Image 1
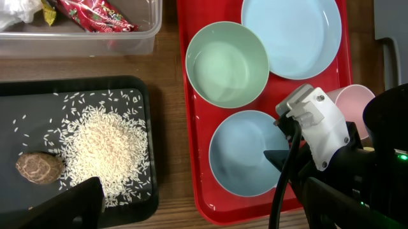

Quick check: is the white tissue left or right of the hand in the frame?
left
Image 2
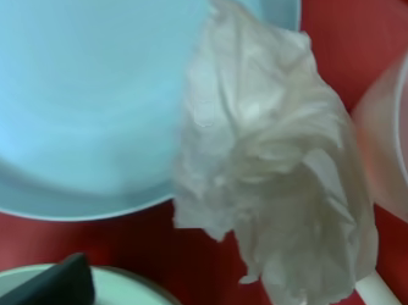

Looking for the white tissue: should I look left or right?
right
